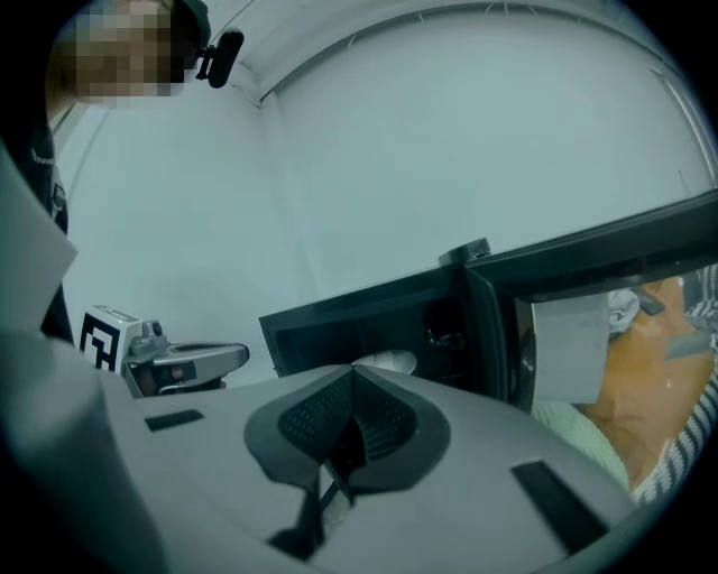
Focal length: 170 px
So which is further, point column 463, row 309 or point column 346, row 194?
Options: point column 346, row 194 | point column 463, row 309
point column 346, row 194
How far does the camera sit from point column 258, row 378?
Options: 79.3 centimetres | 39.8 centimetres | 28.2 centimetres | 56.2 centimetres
56.2 centimetres
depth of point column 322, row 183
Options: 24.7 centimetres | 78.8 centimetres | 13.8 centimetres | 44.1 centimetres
78.8 centimetres
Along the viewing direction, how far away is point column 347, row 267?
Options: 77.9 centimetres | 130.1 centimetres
77.9 centimetres
